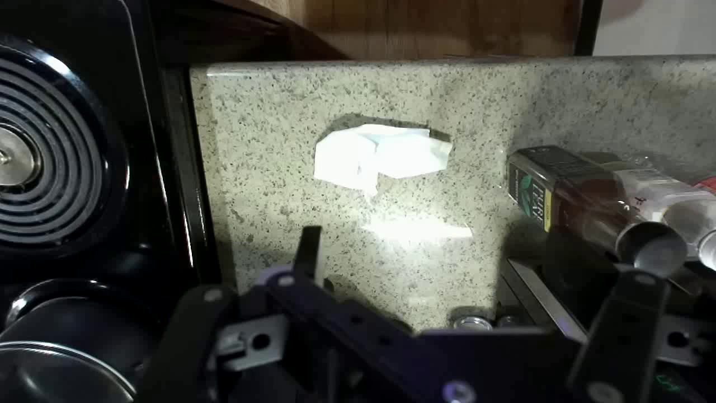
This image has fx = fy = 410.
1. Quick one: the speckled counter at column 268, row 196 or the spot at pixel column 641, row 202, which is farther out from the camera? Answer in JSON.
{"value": "speckled counter at column 268, row 196"}
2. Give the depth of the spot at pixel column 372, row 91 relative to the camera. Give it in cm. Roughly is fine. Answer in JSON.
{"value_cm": 45}
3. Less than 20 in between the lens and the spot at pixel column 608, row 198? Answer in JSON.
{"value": true}
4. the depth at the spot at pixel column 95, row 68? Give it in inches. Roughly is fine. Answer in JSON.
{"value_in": 15}
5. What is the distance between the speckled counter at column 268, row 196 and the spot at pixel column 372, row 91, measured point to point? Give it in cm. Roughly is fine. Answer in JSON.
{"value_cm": 17}
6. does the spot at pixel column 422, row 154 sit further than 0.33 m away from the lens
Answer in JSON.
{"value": true}
